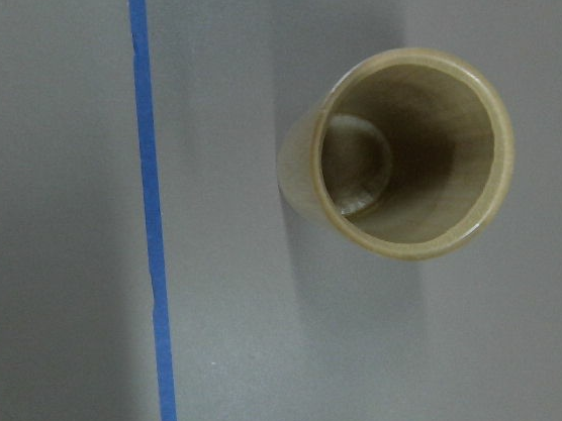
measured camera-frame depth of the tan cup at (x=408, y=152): 28.0 centimeters
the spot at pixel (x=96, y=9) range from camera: 28.6 centimeters
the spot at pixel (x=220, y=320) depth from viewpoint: 31.0 centimeters
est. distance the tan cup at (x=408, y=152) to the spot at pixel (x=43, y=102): 22.6 centimeters
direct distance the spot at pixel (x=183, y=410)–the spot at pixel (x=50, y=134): 19.8 centimeters
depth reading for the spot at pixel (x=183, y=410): 31.2 centimeters
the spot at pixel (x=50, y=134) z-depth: 29.0 centimeters
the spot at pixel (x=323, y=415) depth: 32.2 centimeters
